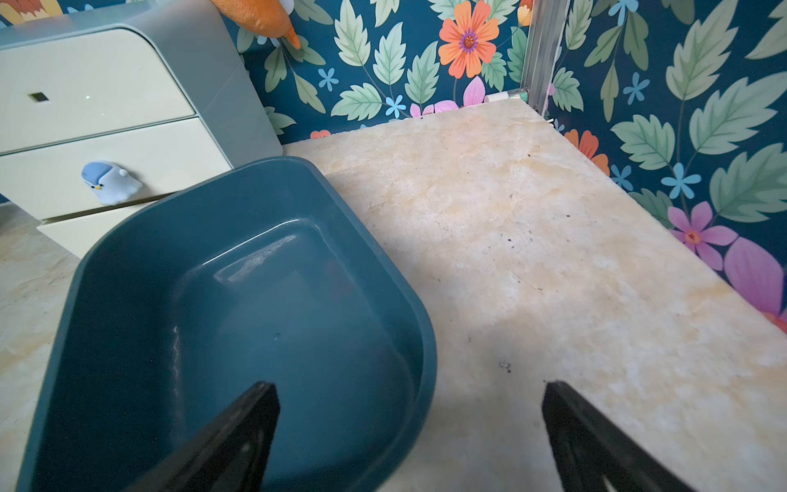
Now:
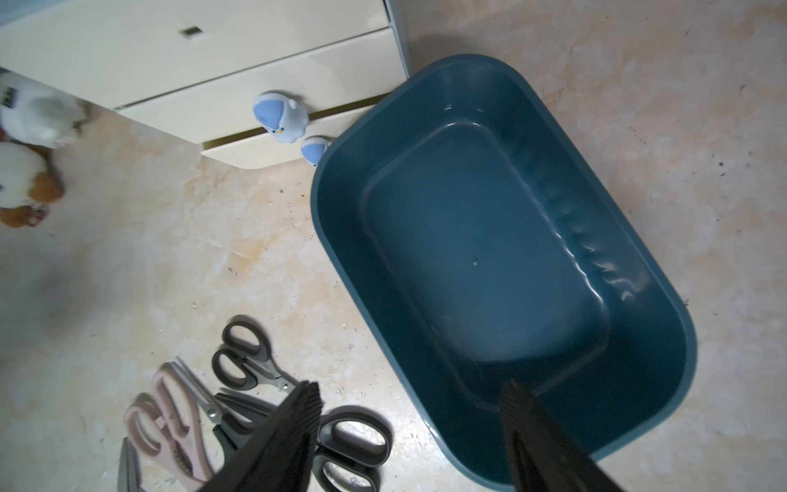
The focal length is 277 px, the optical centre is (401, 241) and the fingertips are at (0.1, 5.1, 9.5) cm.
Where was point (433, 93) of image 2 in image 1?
[260, 187]
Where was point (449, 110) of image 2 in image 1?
[285, 210]
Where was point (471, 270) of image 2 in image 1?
[271, 347]
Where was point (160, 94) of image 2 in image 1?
[4, 153]
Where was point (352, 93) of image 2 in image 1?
[188, 180]
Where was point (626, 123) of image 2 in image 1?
[432, 219]
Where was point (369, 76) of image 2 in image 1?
[198, 164]
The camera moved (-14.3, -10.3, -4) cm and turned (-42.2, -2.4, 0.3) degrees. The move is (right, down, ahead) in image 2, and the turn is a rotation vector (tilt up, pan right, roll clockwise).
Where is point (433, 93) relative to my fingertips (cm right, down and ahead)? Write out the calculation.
Match in image 1: (260, 187)
Lens distortion: small
Without the rotation = (260, 187) rotated by (42.2, 2.4, -0.3) degrees = (192, -120)
Parallax in x = 192 - 433 = -241 px
Pixels from centre = 192 - 401 = -209 px
Depth = (focal length × move right - pixels from centre × move ahead) / parallax = (277 × (-14.3) - (-209) × (-4)) / (-241) = (-3961.1 - 836) / (-241) = -4797.1 / (-241) = 19.9 cm
Right of the camera ≈ 2.3 cm
Down from the camera ≈ -9.9 cm
Offset = (right, down, depth) - fingertips = (2.3, -9.9, 19.9) - (0.1, 5.1, 9.5) = (2.2, -15.0, 10.4) cm
Would the fingertips close on that exact spot? no
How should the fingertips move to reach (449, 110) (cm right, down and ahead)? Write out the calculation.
Match in image 1: (285, 210)
Lens distortion: small
Without the rotation = (285, 210) rotated by (42.2, 2.4, -0.3) degrees = (245, -67)
Parallax in x = 245 - 449 = -204 px
Pixels from centre = 245 - 401 = -156 px
Depth = (focal length × move right - pixels from centre × move ahead) / parallax = (277 × (-14.3) - (-156) × (-4)) / (-204) = (-3961.1 - 624) / (-204) = -4585.1 / (-204) = 22.5 cm
Right of the camera ≈ 3.8 cm
Down from the camera ≈ -9.9 cm
Offset = (right, down, depth) - fingertips = (3.8, -9.9, 22.5) - (0.1, 5.1, 9.5) = (3.7, -15.0, 13.0) cm
Would the fingertips close on that exact spot? no
